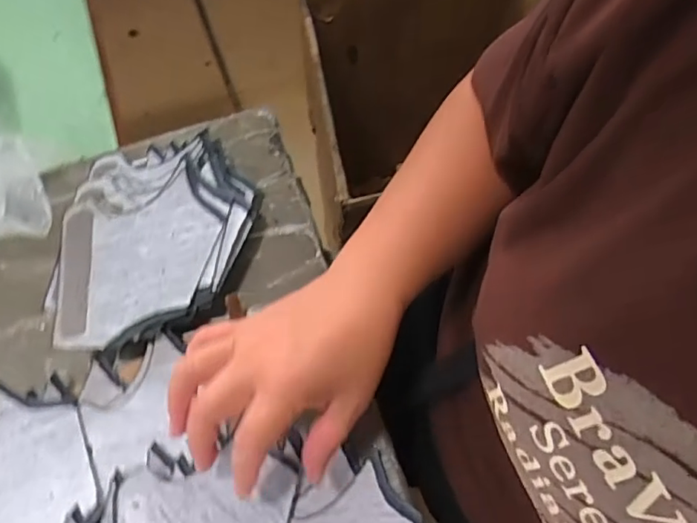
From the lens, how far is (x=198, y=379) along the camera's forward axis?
329 mm

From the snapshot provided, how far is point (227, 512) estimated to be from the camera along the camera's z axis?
1.174 feet

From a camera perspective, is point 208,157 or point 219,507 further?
point 208,157

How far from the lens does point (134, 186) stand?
17.39 inches

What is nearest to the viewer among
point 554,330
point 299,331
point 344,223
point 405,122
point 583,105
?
point 583,105

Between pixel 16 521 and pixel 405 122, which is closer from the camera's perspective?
pixel 16 521

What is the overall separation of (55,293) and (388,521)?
0.269 metres

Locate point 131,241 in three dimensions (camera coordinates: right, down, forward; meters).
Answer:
(-0.153, -0.014, 0.411)

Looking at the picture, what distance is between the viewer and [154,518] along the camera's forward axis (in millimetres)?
349

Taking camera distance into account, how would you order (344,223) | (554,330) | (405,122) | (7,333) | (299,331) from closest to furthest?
(554,330) → (299,331) → (7,333) → (344,223) → (405,122)

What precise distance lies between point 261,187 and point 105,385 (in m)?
0.186

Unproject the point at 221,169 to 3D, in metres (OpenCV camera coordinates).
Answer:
(-0.097, -0.071, 0.447)

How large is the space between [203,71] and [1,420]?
4.529ft

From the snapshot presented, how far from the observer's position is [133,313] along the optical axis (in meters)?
0.393

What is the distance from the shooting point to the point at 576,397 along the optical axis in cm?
27.3

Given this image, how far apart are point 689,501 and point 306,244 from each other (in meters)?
0.293

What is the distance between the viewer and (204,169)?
17.38 inches

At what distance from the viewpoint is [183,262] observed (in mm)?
412

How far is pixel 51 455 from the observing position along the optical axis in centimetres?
37.9

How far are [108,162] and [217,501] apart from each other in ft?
0.874

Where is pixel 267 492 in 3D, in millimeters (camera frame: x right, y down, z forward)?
(-51, 145, 366)

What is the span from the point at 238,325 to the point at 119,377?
116mm

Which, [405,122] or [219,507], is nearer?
[219,507]
